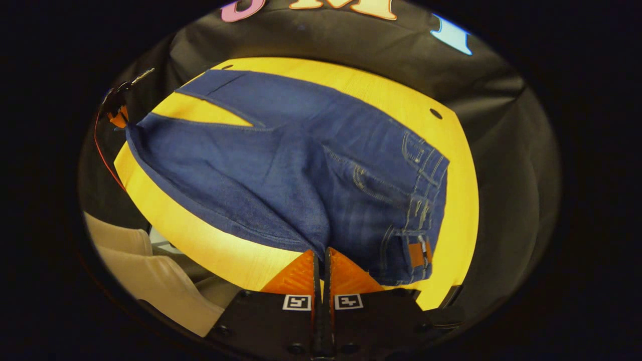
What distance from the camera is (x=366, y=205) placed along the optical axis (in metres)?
0.193

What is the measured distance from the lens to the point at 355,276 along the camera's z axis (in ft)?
0.294

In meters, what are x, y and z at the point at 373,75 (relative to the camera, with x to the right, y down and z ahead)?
(0.168, -0.402, 0.391)

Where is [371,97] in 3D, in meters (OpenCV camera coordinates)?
(0.122, -0.244, 0.330)

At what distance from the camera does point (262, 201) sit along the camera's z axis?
17.4cm

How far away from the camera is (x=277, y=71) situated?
1.148 ft

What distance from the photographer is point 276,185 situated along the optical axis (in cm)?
18.2

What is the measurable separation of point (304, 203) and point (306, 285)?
0.340 ft

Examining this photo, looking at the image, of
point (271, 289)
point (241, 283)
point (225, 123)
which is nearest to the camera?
point (271, 289)

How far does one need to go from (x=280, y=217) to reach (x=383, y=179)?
0.143 metres

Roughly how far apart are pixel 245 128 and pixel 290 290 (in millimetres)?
253

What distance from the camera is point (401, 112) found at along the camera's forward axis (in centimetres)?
32.2

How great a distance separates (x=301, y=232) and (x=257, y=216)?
5.5 centimetres

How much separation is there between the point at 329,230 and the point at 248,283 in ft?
0.421

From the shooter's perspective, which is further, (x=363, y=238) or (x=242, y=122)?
(x=242, y=122)

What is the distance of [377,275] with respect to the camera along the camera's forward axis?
15.3cm

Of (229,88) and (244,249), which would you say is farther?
(229,88)

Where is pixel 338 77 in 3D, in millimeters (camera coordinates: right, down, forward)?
(46, -338, 355)

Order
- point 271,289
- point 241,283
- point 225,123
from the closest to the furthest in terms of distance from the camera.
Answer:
1. point 271,289
2. point 241,283
3. point 225,123

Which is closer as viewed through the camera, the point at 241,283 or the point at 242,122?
the point at 241,283

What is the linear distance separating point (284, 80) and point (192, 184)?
0.318m

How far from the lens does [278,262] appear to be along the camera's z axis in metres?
0.162

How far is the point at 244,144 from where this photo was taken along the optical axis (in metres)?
0.205
